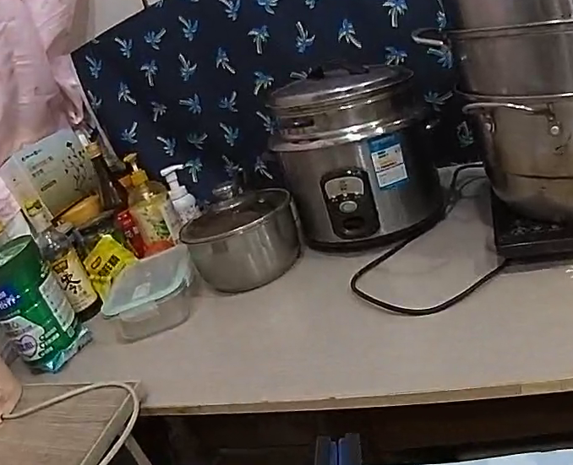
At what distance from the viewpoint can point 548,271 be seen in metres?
0.600

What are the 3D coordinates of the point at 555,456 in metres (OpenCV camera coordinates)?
(0.236, 0.190, 0.384)

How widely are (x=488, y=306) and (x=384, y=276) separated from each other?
175 mm

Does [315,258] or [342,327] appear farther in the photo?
[315,258]

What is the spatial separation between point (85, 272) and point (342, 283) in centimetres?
50.6

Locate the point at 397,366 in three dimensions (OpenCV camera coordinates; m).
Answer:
(0.117, 0.141, 0.533)

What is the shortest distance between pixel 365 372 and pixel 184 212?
64.6 cm

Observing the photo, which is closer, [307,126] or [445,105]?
[307,126]

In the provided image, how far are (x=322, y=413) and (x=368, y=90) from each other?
0.444 meters

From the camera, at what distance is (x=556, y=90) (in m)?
0.523

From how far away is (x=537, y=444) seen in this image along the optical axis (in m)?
0.526

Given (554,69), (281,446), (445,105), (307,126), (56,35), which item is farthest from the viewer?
(56,35)

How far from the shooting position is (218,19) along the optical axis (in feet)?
3.258

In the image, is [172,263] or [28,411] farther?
[172,263]

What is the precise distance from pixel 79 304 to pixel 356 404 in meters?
0.624

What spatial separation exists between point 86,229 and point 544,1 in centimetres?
83.8

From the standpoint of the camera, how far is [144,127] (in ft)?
3.861

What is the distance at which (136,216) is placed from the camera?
1.009 m

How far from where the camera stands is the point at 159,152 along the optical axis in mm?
1196

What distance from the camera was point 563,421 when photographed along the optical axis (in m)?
0.513

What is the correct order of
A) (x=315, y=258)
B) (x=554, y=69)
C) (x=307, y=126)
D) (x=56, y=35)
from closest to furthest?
(x=554, y=69) < (x=307, y=126) < (x=315, y=258) < (x=56, y=35)

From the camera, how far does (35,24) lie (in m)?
0.977

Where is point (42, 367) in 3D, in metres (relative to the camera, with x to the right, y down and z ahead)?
(-0.412, 0.208, 0.786)
